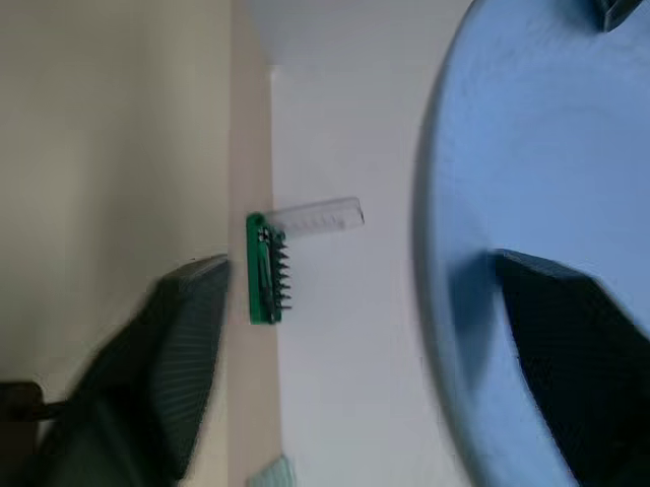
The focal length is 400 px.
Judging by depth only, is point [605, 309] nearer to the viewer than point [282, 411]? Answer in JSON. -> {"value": true}
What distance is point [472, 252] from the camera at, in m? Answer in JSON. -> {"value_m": 0.099}
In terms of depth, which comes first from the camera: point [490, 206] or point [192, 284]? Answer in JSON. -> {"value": "point [192, 284]"}
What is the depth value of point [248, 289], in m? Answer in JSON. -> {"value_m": 0.528}
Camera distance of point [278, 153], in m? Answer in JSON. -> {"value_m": 0.705}
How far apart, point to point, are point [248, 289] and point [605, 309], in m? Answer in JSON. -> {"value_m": 0.485}
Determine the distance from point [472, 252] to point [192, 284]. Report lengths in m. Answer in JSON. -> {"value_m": 0.066}
